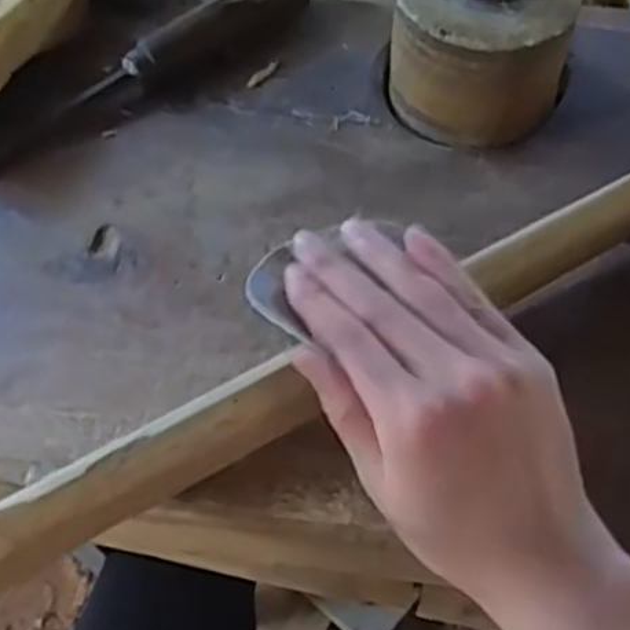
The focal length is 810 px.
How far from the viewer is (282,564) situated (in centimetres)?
44.9

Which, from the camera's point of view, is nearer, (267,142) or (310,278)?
(310,278)

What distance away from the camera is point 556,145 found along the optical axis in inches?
18.79

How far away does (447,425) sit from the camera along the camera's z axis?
29.2 cm

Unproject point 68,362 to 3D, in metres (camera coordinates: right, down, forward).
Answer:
(-0.124, 0.024, 0.413)

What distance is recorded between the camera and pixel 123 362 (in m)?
0.412

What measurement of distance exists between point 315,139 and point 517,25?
130 mm

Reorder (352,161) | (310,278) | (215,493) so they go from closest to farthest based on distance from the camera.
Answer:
(310,278)
(215,493)
(352,161)

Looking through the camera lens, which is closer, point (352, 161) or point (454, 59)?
point (454, 59)

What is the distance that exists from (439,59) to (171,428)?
0.244m

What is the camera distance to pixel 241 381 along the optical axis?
0.339m

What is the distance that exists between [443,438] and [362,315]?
0.063 metres

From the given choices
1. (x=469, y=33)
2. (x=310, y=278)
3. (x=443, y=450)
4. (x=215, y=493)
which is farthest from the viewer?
(x=469, y=33)

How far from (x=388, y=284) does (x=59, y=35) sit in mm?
298

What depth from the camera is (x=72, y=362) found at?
1.354 ft

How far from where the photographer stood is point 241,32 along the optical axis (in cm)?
50.1

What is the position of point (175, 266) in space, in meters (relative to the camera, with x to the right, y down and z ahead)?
(-0.075, -0.026, 0.438)

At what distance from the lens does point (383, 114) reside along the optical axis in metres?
0.492

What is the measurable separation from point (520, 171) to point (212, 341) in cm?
20.4

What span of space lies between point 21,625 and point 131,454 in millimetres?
863

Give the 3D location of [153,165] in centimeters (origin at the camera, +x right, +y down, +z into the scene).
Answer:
(-9.3, -8.7, 47.4)

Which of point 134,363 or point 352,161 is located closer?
point 134,363

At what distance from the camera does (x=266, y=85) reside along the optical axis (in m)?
0.504
